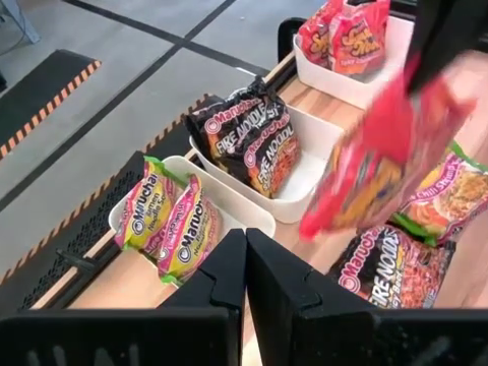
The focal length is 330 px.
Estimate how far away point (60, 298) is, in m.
0.470
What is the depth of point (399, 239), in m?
0.400
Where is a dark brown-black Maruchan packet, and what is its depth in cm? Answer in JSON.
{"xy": [255, 153], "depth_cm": 44.3}
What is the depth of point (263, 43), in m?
2.003
